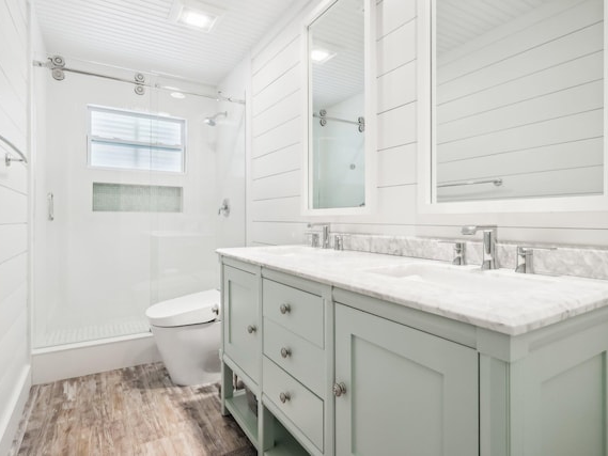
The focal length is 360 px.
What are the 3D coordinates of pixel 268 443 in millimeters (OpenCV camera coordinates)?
(-135, 826, 1368)

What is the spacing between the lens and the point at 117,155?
106 inches

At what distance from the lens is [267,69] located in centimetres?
247

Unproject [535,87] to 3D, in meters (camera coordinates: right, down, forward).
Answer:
(0.69, -0.42, 1.07)

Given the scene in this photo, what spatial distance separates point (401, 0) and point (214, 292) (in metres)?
2.03

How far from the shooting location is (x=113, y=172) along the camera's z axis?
2695 millimetres

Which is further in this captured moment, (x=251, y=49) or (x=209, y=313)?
(x=251, y=49)

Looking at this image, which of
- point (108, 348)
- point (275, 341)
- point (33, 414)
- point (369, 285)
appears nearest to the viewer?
point (369, 285)

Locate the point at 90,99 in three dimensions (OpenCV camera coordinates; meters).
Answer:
(-1.56, -0.93, 2.60)

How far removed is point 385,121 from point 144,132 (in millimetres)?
1920

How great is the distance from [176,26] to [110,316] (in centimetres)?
207

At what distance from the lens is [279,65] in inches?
91.6

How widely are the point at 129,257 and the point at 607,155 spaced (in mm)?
2819

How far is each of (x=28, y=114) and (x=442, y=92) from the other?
7.20 feet

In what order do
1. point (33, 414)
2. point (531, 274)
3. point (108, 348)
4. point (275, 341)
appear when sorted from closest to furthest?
point (531, 274), point (275, 341), point (33, 414), point (108, 348)

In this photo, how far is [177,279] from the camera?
2660mm

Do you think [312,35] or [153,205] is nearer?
[312,35]

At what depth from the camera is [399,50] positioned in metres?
1.46

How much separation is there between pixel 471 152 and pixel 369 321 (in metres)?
0.78

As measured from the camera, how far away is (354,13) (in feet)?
5.65

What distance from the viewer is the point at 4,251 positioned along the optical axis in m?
1.53

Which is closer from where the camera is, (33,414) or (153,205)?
(33,414)

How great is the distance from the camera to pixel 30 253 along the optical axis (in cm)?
209
